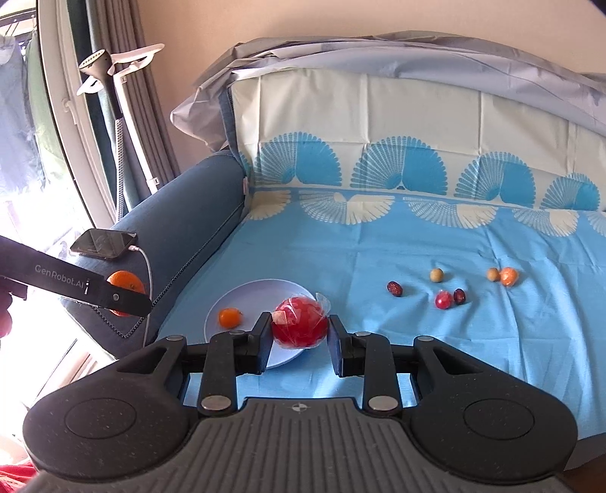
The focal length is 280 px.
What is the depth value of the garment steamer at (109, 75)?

588 millimetres

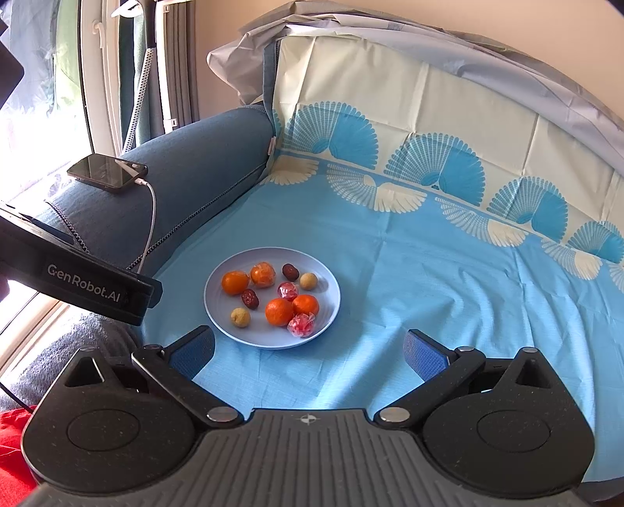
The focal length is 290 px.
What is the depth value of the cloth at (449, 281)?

472 millimetres

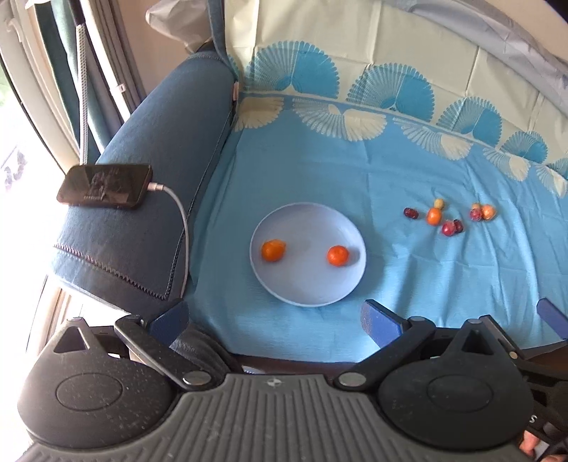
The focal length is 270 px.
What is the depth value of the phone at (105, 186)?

312 millimetres

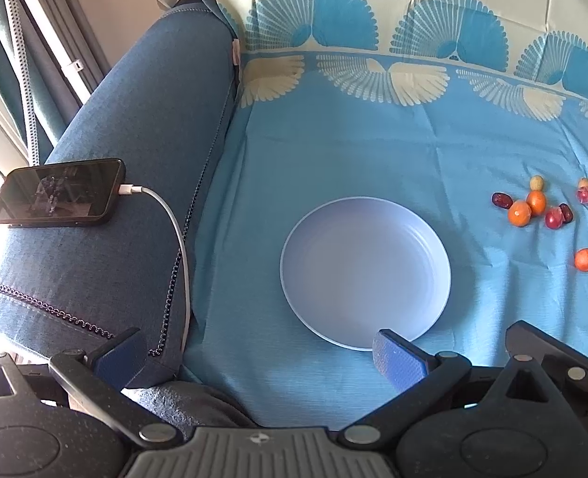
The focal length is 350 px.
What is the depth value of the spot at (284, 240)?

412 millimetres

